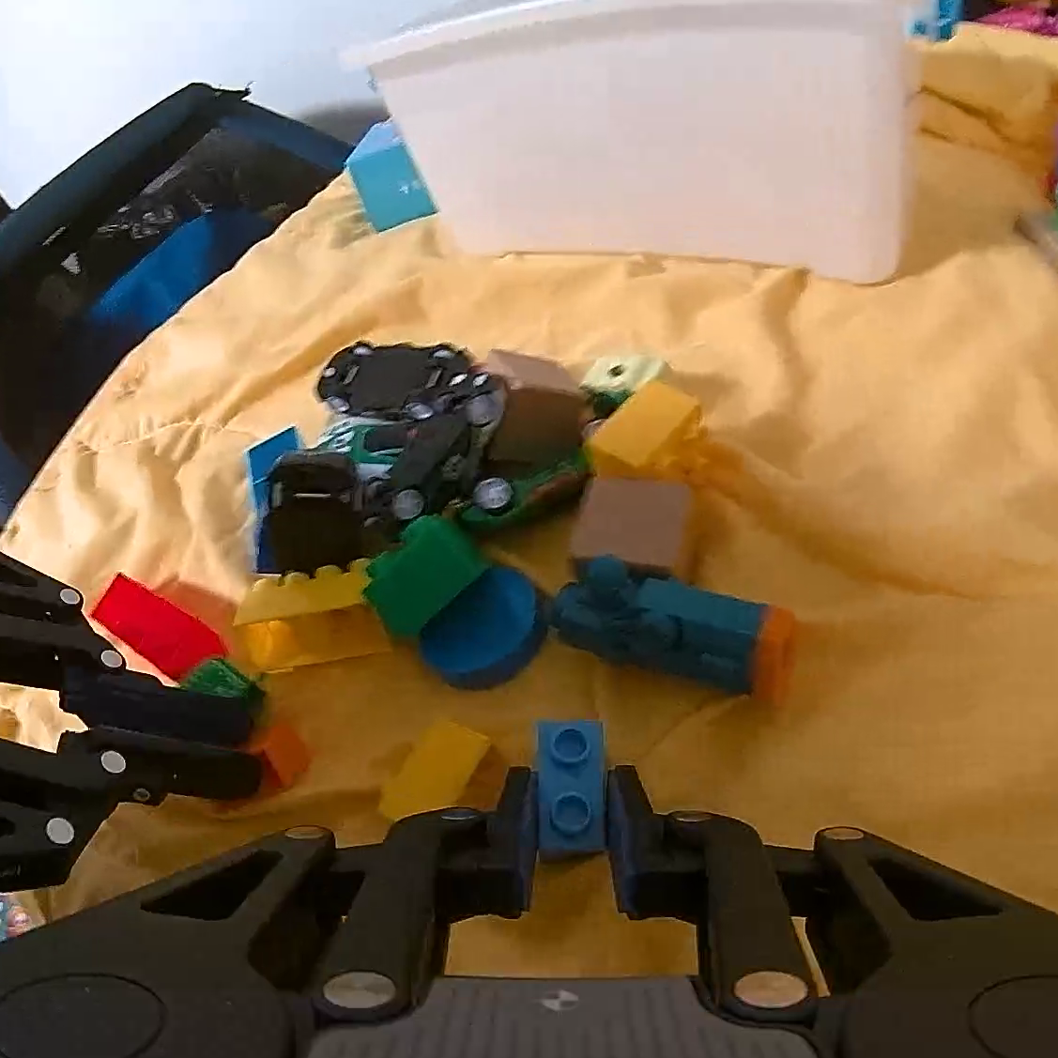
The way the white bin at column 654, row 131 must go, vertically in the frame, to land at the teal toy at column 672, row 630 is down.
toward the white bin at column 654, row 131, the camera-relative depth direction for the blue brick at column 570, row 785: farther
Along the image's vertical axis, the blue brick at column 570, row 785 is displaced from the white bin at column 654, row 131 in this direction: down.
